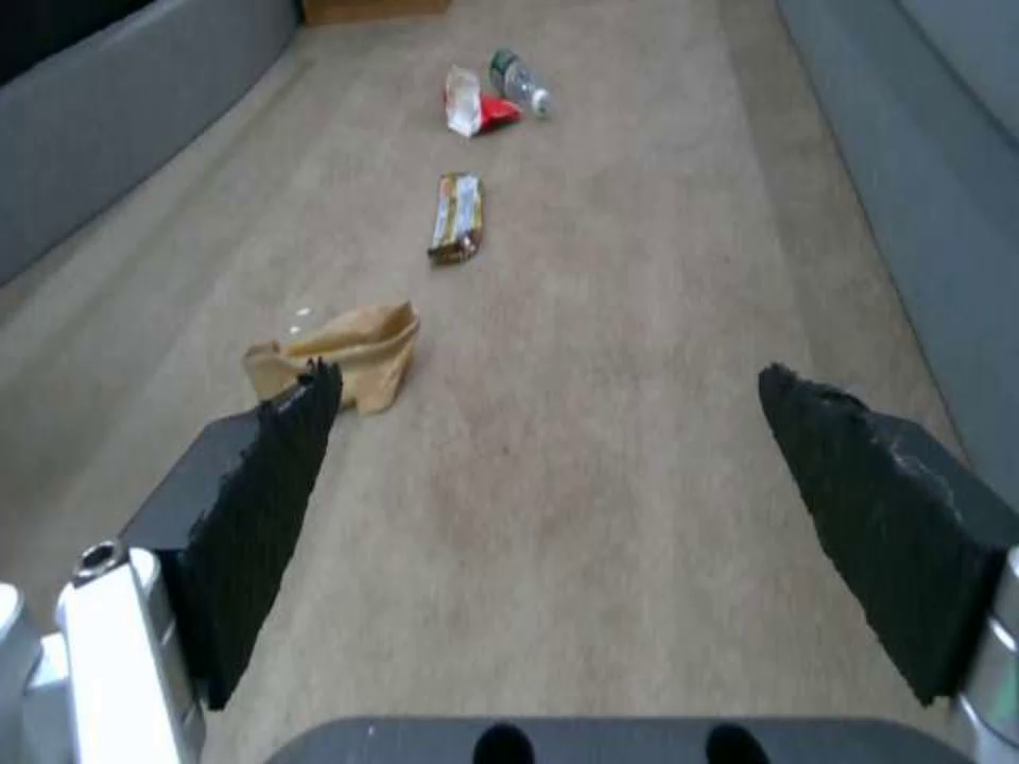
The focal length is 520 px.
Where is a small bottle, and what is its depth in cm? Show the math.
Location: (515, 81)
Edge pixels: (493, 56), (543, 116)
Apparent size = √((543 - 493)² + (116 - 56)²) = 78 px
True size ≈ 14.2 cm
Distance from the camera = focal length · true size / apparent size = 520 · 14.2 / 78 = 94.7 cm
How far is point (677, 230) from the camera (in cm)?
69.5
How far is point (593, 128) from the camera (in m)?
0.892
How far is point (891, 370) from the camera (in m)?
0.515
